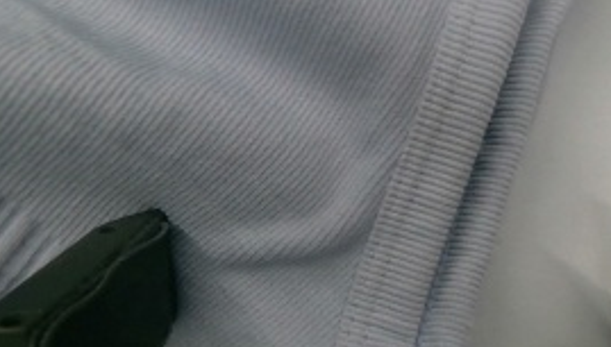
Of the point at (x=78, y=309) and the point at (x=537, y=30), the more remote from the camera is the point at (x=537, y=30).
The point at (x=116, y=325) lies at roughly 7.0cm from the camera.
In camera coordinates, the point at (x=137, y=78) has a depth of 9.1cm.
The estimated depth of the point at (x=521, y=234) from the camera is 10.7cm.
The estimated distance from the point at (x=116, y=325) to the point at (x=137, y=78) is 4.3cm.
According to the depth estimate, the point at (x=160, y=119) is 9.2cm from the camera.
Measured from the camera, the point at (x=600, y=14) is 13.2cm away.
